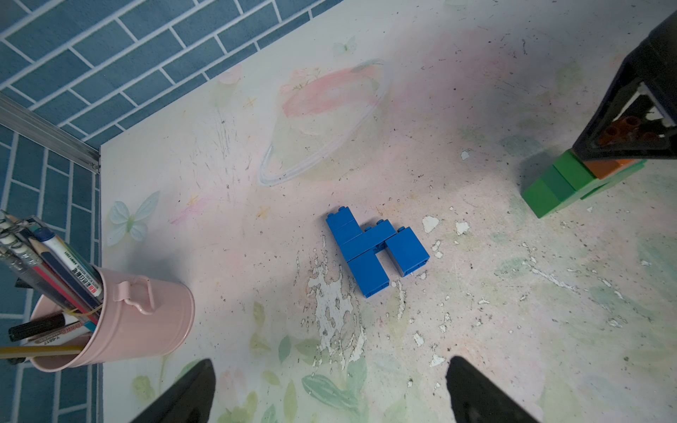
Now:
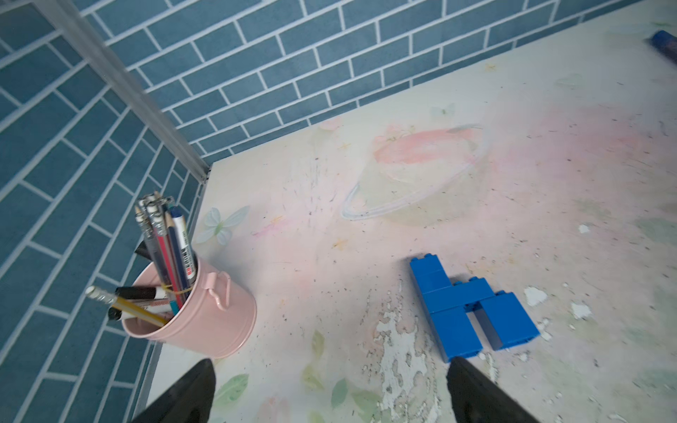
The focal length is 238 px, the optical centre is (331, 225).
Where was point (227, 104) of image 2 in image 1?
[90, 67]
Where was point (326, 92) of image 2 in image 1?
[215, 36]
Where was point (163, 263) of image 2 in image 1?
[55, 290]
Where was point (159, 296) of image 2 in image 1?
[70, 321]
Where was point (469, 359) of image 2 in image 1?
[383, 288]
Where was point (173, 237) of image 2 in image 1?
[53, 261]
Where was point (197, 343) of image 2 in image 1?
[135, 350]
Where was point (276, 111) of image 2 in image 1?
[160, 68]
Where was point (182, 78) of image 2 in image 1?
[3, 40]
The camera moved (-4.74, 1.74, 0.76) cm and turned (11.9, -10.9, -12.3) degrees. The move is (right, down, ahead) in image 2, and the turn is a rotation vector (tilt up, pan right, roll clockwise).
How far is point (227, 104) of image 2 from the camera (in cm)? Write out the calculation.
In image 1: (90, 67)
Lens distortion: small, but non-square pixels can throw off triangulation
Estimated depth: about 53.0 cm
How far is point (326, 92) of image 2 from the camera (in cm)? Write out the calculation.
In image 1: (215, 36)
Lens distortion: small, but non-square pixels can throw off triangulation
Estimated depth: about 52.9 cm
